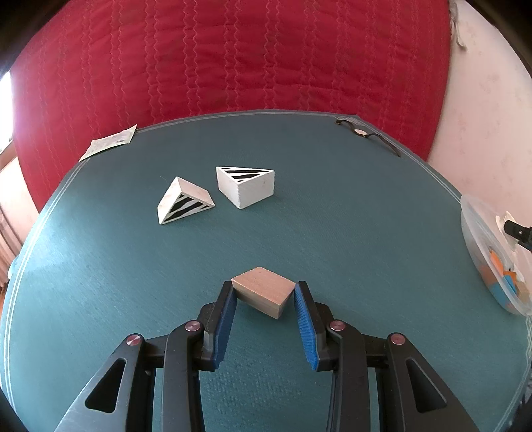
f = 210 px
<question>Which lies at a shorter distance from the camera: the plain wooden block or the paper slip? Return JSON.</question>
<answer>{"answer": "plain wooden block"}</answer>
<question>open gripper how much for the plain wooden block? [millimetres] A rough figure will do. Return JSON.</question>
<answer>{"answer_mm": 31}</answer>
<question>What's the length of the vector from the teal table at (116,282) to the wristwatch at (361,132)? [millimetres] A rough figure will do. Return JSON.</question>
<answer>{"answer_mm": 495}</answer>
